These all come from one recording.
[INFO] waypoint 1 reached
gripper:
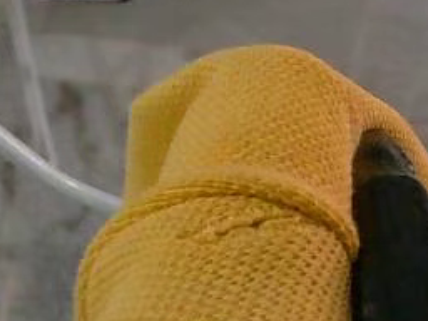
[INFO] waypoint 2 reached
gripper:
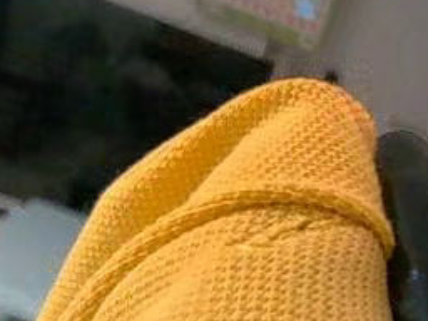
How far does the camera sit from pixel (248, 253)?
6.3 centimetres
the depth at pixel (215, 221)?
6.8 centimetres
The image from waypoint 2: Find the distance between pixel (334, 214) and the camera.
6.6 centimetres
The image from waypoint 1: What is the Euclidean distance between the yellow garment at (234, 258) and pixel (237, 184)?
0.8 centimetres
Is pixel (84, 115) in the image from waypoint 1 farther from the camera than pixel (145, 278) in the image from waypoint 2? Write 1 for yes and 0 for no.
1
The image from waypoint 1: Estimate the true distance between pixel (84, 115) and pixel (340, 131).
107.7 centimetres
